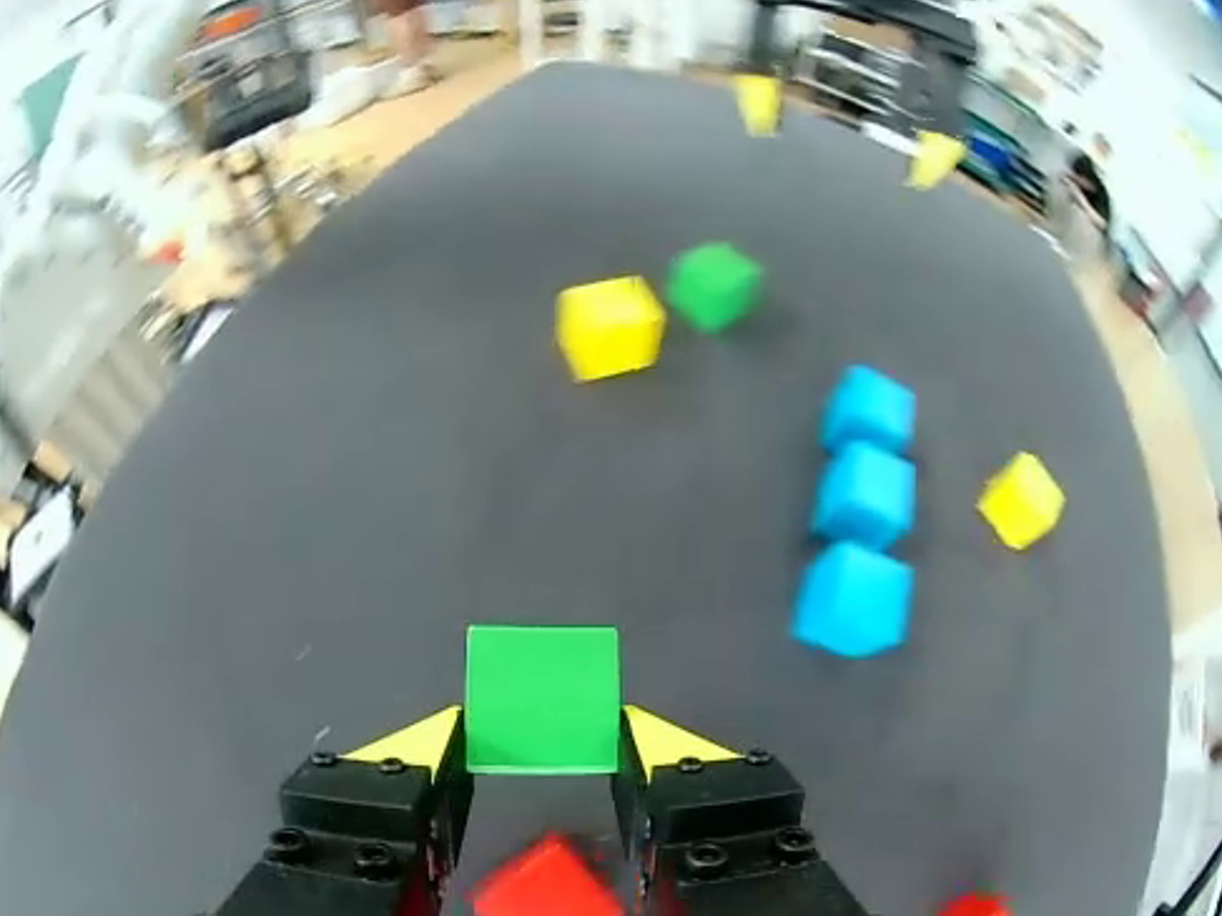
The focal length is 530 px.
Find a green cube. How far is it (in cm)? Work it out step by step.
Pixel: (540, 683)
Endpoints: (465, 698), (618, 698)
Apparent span = 618 - 465 = 153 px
True span ≈ 3.1 cm
Distance from the camera = focal length × true span / apparent span = 530 × 3.1 / 153 = 10.7 cm
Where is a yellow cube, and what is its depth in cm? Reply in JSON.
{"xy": [608, 319], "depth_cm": 20.8}
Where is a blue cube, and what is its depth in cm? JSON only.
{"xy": [854, 603], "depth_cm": 15.7}
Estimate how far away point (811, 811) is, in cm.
15.4
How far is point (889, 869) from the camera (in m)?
0.14
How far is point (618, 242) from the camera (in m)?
0.28
